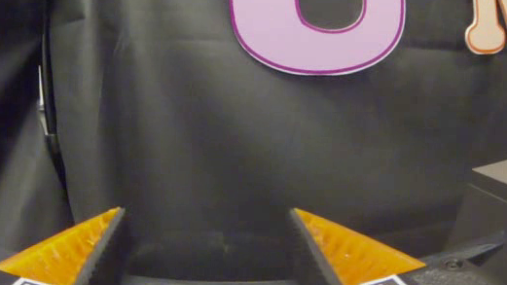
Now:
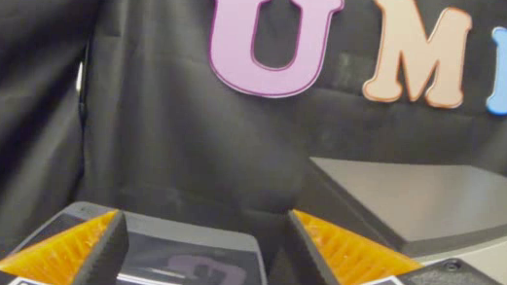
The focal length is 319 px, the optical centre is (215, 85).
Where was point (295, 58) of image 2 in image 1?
[365, 8]
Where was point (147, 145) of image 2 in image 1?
[165, 180]
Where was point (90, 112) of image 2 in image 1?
[61, 143]
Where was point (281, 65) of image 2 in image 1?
[347, 23]
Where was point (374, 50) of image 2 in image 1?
out of view
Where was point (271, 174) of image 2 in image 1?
[359, 192]
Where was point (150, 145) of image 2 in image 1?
[169, 179]
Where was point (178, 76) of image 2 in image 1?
[191, 67]
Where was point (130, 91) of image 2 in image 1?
[121, 103]
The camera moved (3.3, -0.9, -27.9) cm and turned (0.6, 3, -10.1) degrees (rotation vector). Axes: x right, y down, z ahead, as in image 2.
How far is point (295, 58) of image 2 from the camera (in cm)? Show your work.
Match in image 1: (365, 8)
Lens distortion: too large to triangulate
Estimated depth: about 70.7 cm
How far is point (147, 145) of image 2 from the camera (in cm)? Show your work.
Match in image 1: (165, 180)
Lens distortion: too large to triangulate
Estimated depth: about 74.7 cm
